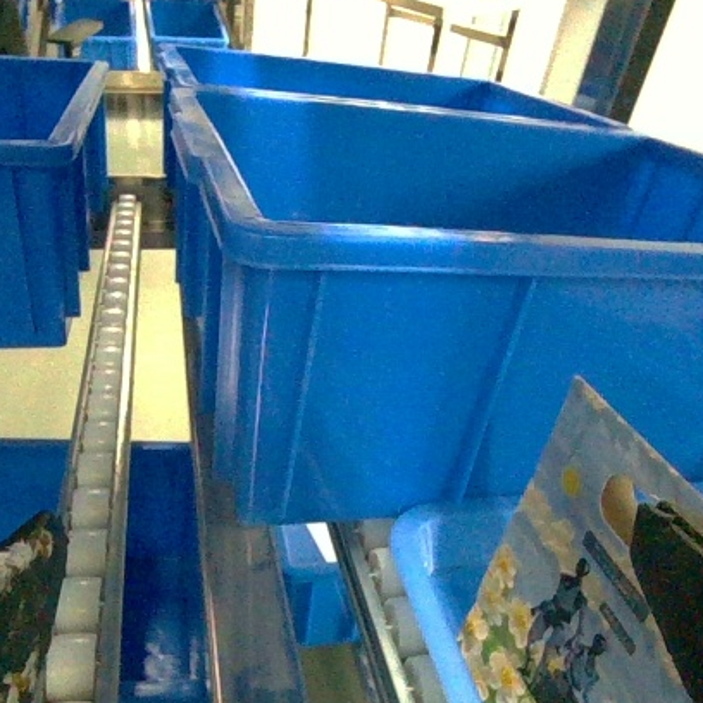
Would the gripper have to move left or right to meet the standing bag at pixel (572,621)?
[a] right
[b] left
[a] right
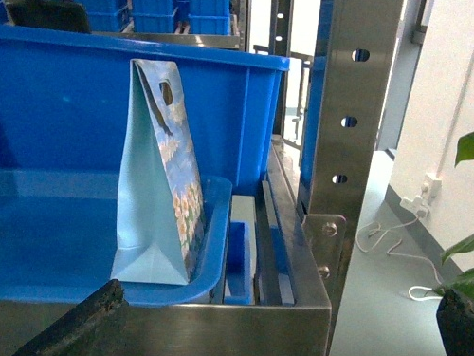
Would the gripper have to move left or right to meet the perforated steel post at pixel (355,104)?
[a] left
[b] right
[b] right
